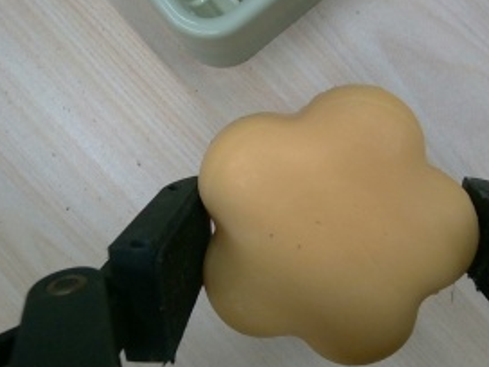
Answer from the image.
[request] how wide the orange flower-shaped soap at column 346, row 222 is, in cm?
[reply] 5.8 centimeters.
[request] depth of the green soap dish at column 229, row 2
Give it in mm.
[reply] 162 millimeters.
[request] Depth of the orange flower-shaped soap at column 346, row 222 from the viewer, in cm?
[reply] 7.7 centimeters.
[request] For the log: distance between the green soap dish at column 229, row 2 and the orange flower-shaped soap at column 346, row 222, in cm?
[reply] 12.3 centimeters.
